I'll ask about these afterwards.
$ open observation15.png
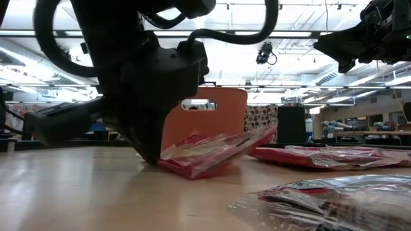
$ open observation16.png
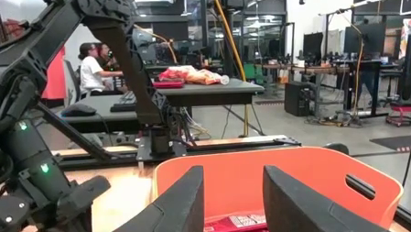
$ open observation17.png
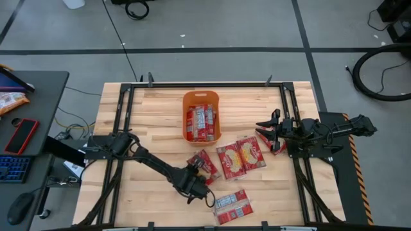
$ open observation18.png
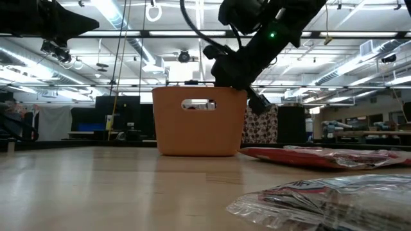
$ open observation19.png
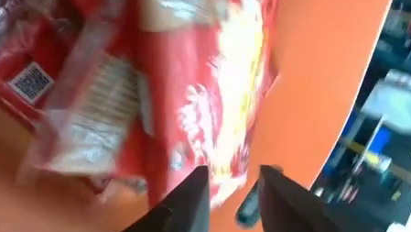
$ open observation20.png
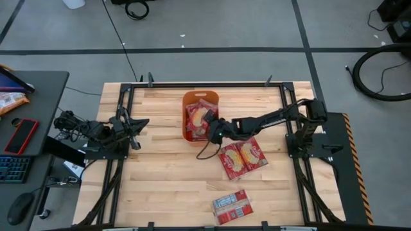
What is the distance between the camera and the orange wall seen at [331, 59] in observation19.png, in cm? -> 17.4 centimetres
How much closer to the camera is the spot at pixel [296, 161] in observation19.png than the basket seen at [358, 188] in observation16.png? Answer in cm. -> 13.4 centimetres
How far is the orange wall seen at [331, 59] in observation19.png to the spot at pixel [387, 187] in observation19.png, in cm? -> 272.2 centimetres
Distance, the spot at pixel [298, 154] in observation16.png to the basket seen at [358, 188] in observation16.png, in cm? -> 9.4 centimetres
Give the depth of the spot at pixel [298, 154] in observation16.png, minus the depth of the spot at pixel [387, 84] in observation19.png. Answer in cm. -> -340.4 centimetres
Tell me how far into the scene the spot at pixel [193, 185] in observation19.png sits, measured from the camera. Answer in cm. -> 8.7 centimetres
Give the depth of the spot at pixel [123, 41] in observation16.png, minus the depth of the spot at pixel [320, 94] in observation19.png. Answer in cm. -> 36.1 centimetres
